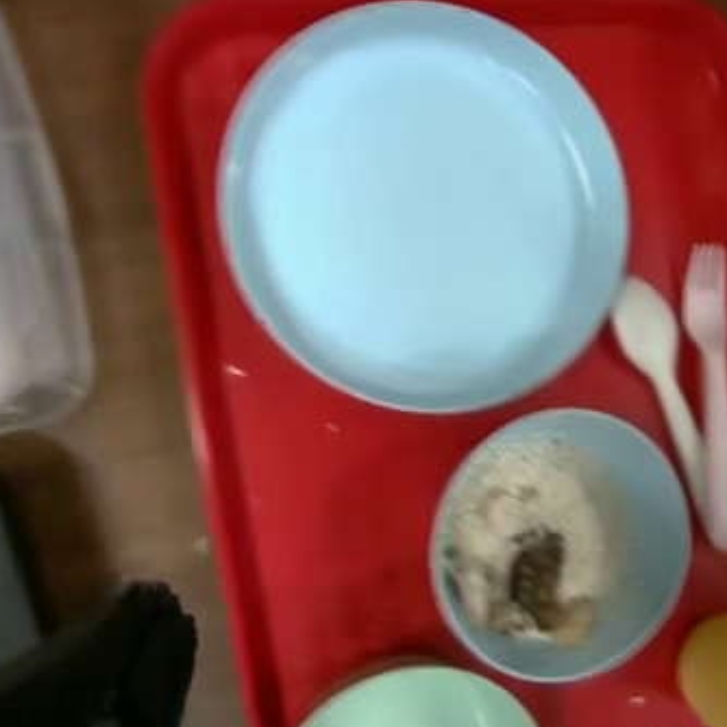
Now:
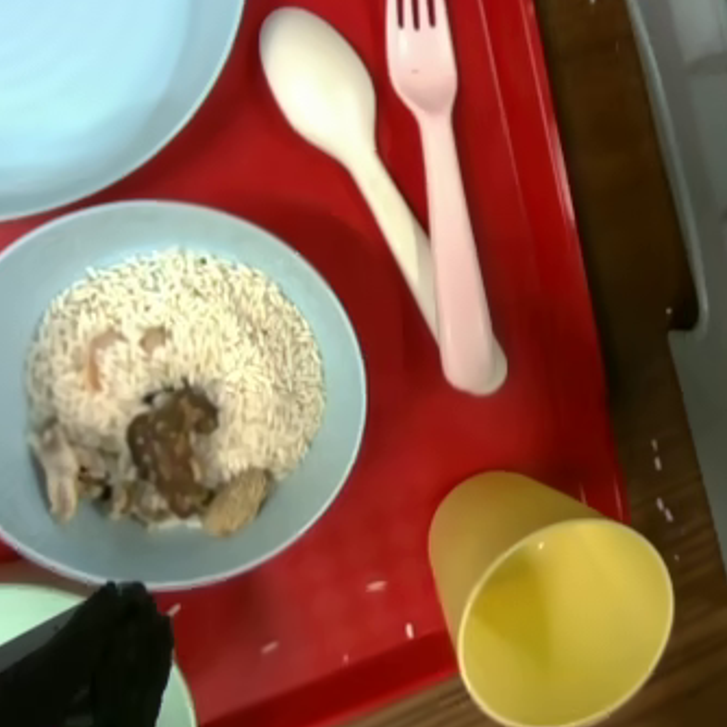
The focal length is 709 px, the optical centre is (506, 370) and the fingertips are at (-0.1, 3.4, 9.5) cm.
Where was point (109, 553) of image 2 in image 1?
[500, 651]
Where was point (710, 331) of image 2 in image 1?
out of view
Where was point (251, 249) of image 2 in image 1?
[601, 437]
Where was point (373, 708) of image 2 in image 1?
out of view
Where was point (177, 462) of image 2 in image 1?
[548, 588]
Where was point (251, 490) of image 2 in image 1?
[583, 614]
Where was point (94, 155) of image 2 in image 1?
[503, 369]
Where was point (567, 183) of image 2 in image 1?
out of view
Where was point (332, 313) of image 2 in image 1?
[668, 486]
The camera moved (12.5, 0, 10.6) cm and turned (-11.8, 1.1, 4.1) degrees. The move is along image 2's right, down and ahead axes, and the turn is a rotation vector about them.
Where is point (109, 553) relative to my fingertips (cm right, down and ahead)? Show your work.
Match in image 1: (500, 651)
Lens distortion: small
Without the rotation = (500, 651) rotated by (11.8, -1.1, -4.1) degrees = (501, 493)
Shift in x = 501 − 109 = 392 px
Pixels from centre = 501 − 506 = -5 px
Depth = (focal length × move right − pixels from centre × move ahead) / shift = (709 × 12.5 − (-5) × 10.6) / 392 = (8862.5 − (-53)) / 392 = 8915.5 / 392 = 22.7 cm
Right of the camera = (x − centre x) × depth / focal length = (109 − 506) × 22.7 / 709 = -12.7 cm
Down from the camera = (y − centre y) × depth / focal length = (553 − 370) × 22.7 / 709 = 5.9 cm
From the fingertips = (right, down, depth) − fingertips = (-12.7, 5.9, 22.7) − (-0.1, 3.4, 9.5) = (-12.6, 2.5, 13.2) cm
Is that point where the fingertips would close? no
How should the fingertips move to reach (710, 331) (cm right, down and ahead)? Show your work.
Match in image 1: out of view, so can't triangulate
Depth ≈ 29.2 cm
Right of the camera = (x − centre x) × depth / focal length = (710 − 506) × 29.2 / 709 = 8.4 cm
Down from the camera = (y − centre y) × depth / focal length = (331 − 370) × 29.2 / 709 = -1.6 cm
From the fingertips = (right, down, depth) − fingertips = (8.4, -1.6, 29.2) − (-0.1, 3.4, 9.5) = (8.5, -5.0, 19.7) cm
Is that point where the fingertips would close? no
